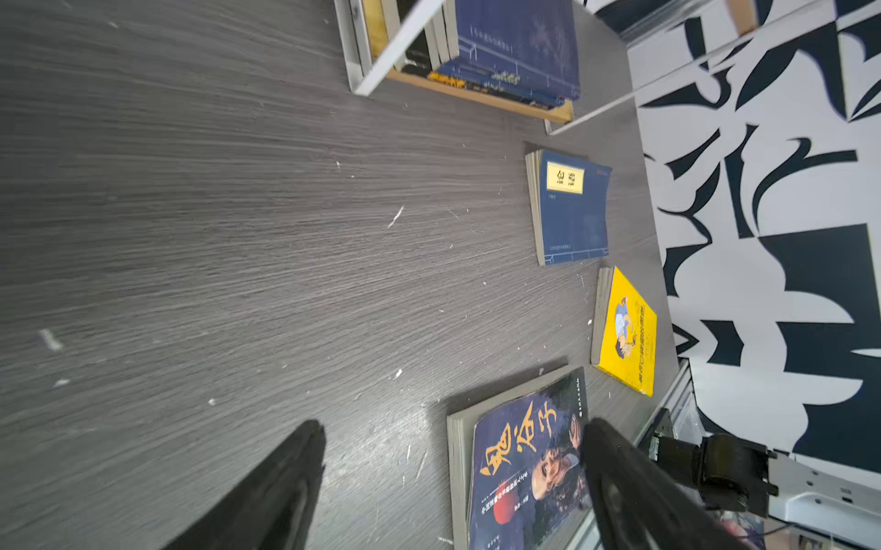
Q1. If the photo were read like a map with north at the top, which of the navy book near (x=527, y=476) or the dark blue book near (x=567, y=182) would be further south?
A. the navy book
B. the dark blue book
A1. A

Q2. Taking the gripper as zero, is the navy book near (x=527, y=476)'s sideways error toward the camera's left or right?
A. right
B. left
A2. A

